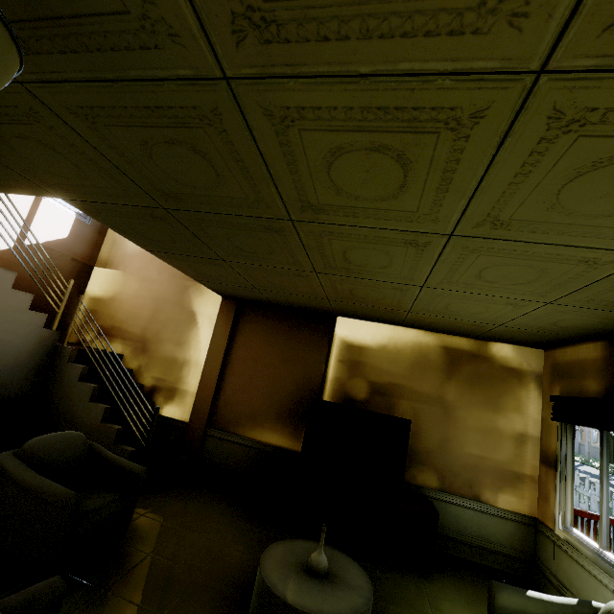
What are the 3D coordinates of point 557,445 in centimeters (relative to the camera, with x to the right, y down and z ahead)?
(294, 162, 360)

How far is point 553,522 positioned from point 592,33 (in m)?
4.64

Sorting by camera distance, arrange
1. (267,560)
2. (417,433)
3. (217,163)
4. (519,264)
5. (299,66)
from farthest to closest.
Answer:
1. (417,433)
2. (267,560)
3. (519,264)
4. (217,163)
5. (299,66)

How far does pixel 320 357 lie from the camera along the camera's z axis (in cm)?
479

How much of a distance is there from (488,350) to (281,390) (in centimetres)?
308

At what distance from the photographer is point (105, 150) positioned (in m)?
1.71

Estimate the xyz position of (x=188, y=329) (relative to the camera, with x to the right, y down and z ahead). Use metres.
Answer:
(-2.06, 0.39, 5.34)

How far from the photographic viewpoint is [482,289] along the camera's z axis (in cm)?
255

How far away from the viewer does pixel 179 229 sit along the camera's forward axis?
8.68 ft

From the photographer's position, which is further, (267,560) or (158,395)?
(158,395)

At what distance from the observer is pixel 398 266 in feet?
8.02

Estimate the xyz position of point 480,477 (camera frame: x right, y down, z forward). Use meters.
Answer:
(2.26, 2.23, 4.01)

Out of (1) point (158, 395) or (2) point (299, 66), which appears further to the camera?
(1) point (158, 395)

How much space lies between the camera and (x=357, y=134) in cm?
124

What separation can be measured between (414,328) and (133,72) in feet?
14.1

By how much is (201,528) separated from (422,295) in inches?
134

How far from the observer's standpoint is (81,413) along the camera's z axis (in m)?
4.21

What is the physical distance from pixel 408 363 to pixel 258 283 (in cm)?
247

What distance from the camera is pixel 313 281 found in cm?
332

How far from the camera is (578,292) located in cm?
223

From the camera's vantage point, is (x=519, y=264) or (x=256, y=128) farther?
(x=519, y=264)

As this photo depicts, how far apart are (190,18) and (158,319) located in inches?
206

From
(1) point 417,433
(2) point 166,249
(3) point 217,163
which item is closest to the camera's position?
(3) point 217,163
